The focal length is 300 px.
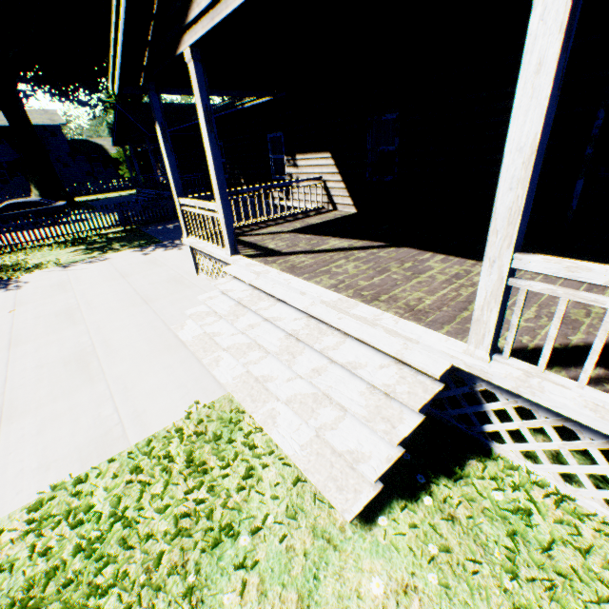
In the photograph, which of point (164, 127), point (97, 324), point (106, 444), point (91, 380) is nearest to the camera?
point (106, 444)

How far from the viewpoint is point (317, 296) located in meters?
4.28

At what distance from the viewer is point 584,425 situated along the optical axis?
95.3 inches

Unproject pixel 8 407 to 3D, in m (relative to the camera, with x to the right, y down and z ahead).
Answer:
(-4.20, 1.46, 4.32)

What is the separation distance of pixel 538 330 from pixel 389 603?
2874 mm

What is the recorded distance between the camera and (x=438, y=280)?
463cm

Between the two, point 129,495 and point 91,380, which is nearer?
point 129,495

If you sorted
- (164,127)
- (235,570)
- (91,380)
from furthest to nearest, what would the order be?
(164,127), (91,380), (235,570)

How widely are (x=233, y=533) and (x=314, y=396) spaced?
4.82 ft

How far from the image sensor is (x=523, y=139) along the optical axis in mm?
2025

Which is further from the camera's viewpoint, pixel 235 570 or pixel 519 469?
pixel 519 469

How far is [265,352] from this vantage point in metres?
4.36

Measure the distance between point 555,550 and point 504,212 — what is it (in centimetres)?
263

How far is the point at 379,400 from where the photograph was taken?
10.2 feet

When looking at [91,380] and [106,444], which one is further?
[91,380]

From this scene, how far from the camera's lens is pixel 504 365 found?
2.70 meters

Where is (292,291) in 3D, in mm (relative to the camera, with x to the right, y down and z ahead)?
(-184, -199, 4715)

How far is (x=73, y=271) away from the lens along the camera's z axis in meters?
9.86

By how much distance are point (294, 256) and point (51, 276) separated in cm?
846

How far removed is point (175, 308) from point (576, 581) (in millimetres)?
6919

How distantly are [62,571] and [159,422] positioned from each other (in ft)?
5.06

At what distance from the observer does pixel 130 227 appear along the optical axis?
15945mm

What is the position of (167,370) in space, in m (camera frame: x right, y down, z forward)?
(-2.15, 1.04, 4.79)
